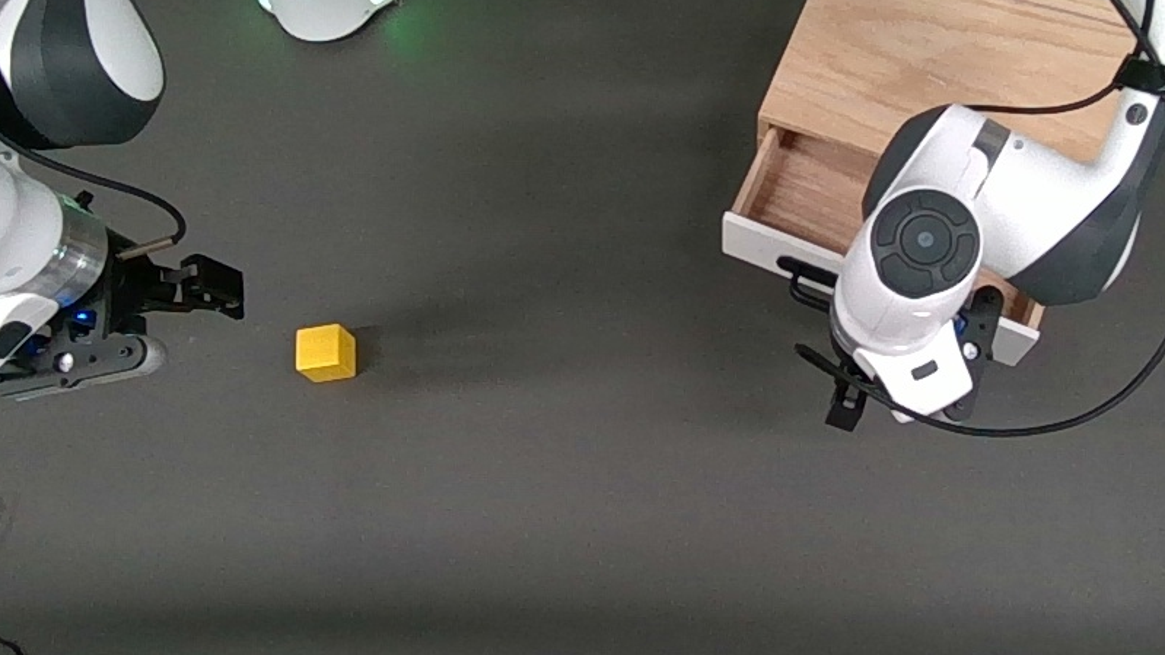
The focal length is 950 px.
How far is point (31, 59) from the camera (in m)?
0.557
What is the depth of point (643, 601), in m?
1.001
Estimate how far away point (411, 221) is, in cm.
116.9
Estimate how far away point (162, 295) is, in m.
0.758
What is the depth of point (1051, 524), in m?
1.007
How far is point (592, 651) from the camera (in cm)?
98.8
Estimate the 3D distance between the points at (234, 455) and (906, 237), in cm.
83.1
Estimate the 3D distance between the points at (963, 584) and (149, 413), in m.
0.927
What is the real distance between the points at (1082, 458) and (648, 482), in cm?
47.3
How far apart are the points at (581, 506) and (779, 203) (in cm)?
39.3
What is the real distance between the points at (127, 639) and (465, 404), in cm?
42.1
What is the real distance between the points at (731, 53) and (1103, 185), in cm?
67.7
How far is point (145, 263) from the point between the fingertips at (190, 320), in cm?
12.4
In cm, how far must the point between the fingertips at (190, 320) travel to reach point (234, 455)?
27.7
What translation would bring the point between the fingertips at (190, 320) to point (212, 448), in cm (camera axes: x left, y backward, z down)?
9.3, -22.2, 14.8
